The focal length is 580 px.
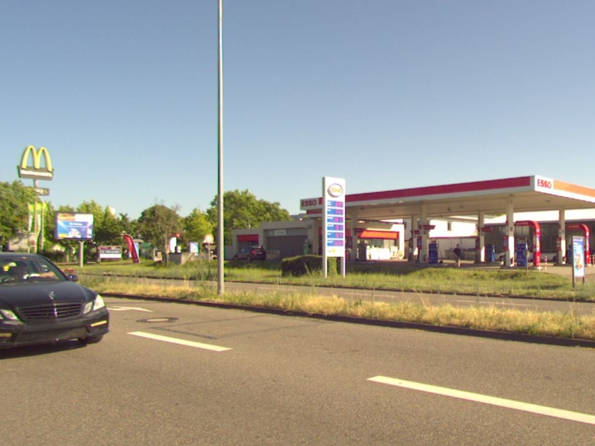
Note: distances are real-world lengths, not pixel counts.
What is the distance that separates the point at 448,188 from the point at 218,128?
88.1 ft

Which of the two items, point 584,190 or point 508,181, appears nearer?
point 508,181

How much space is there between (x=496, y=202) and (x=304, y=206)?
1777cm

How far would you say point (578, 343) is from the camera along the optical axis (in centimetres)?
818

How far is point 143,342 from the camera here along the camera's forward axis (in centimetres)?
1017

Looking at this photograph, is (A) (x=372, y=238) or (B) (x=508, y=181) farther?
(A) (x=372, y=238)

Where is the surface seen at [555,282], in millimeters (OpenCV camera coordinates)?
(14030, 3132, 30051)

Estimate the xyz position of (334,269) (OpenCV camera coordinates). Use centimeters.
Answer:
(253, 306, 3948)

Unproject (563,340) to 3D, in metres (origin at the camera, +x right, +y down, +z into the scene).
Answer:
(4.05, 1.75, 8.39)

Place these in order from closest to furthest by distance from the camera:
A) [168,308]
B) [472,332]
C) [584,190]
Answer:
1. [472,332]
2. [168,308]
3. [584,190]

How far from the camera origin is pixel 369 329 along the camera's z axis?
35.4 ft

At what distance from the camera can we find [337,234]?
38.5m

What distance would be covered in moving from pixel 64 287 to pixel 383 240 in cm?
6083

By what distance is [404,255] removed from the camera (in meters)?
71.5

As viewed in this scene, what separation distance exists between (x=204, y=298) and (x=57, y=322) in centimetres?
717

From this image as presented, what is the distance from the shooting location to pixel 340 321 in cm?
1213

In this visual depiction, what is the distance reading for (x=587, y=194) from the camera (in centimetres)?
4075

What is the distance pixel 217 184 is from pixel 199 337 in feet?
23.6

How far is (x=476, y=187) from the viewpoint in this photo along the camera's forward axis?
1529 inches

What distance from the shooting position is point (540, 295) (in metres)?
22.0

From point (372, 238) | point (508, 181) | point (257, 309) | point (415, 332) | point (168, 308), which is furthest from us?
point (372, 238)

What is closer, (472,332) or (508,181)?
(472,332)

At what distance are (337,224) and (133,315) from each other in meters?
24.9
